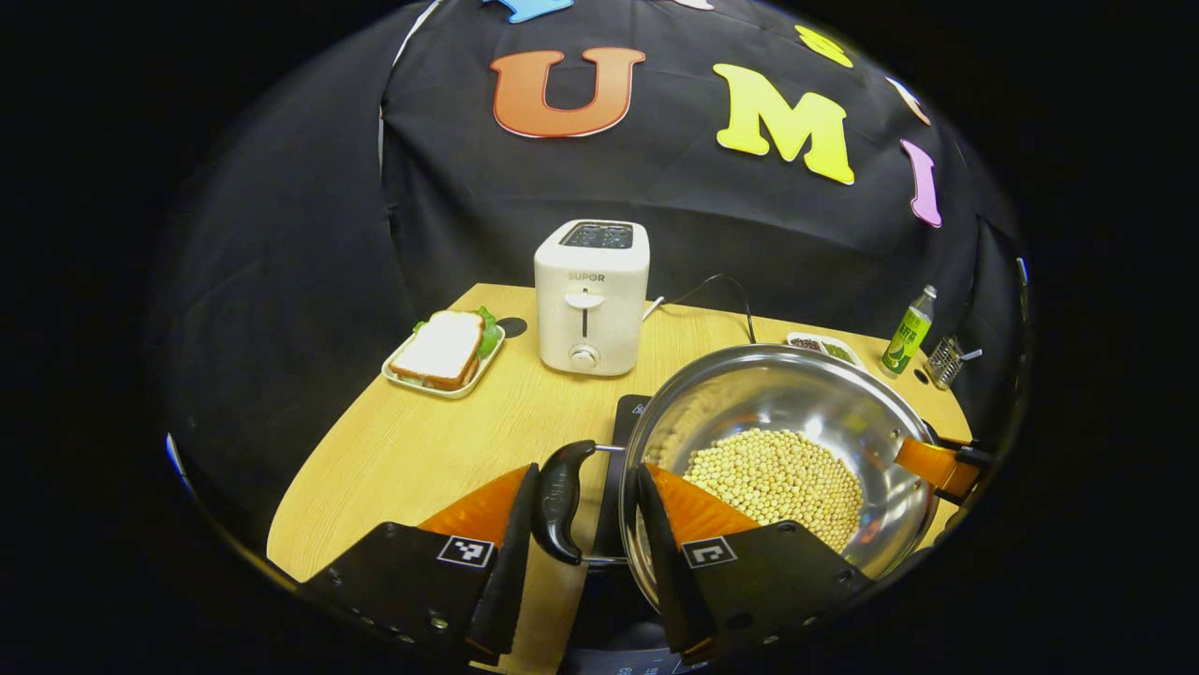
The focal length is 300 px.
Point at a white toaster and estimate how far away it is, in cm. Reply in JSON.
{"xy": [593, 256], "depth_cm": 27.2}
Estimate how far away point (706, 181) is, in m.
0.453
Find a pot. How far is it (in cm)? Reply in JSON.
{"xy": [776, 387], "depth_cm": 21.8}
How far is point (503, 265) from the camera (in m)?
0.569
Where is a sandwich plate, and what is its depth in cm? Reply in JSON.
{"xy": [406, 382], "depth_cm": 30.6}
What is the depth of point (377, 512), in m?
0.176
